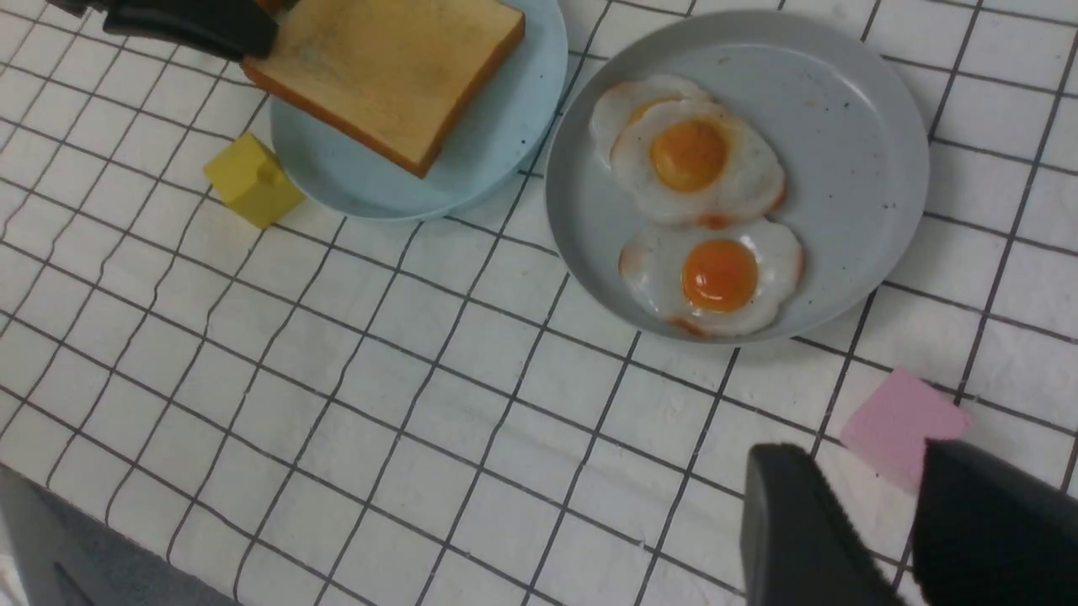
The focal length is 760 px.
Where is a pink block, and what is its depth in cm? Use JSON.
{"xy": [904, 415], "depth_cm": 31.2}
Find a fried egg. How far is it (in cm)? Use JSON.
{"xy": [712, 279], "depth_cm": 37.4}
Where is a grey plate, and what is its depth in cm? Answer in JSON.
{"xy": [787, 72], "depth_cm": 40.8}
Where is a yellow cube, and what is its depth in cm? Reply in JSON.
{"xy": [259, 194], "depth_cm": 44.3}
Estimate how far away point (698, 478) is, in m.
0.356
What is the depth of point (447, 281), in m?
0.422
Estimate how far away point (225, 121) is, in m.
0.500
